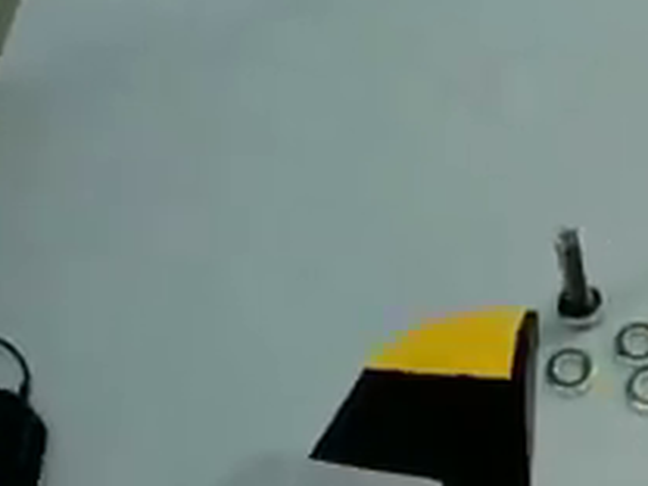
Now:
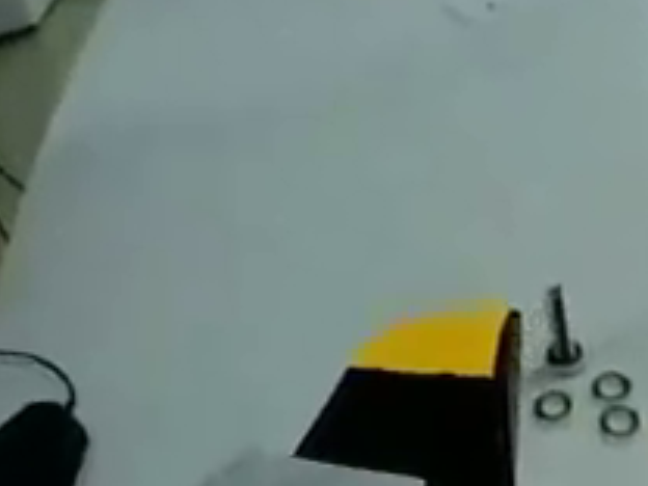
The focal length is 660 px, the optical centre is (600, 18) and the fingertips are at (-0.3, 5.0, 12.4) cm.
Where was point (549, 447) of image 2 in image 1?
[566, 418]
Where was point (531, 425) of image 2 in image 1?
[545, 399]
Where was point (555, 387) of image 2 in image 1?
[571, 345]
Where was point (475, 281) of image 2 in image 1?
[474, 211]
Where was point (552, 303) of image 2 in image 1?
[567, 250]
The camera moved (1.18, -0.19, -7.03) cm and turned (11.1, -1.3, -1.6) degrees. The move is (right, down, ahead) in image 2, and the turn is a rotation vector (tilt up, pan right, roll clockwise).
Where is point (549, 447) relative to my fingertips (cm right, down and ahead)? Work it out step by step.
In image 1: (566, 418)
Lens distortion: too large to triangulate
Depth ≈ 25.9 cm
Right of the camera ≈ -2.3 cm
Down from the camera ≈ 19.9 cm
Offset = (right, down, depth) - fingertips = (-2.3, 19.9, 25.9) - (-0.3, 5.0, 12.4) = (-2.0, 14.9, 13.5) cm
Between the fingers? no
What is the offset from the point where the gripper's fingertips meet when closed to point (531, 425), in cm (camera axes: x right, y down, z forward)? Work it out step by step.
In image 1: (545, 399)
Lens distortion: too large to triangulate
Depth ≈ 27.0 cm
Right of the camera ≈ -3.3 cm
Down from the camera ≈ 19.4 cm
Offset = (right, down, depth) - fingertips = (-3.3, 19.4, 27.0) - (-0.3, 5.0, 12.4) = (-3.0, 14.4, 14.6) cm
Between the fingers? no
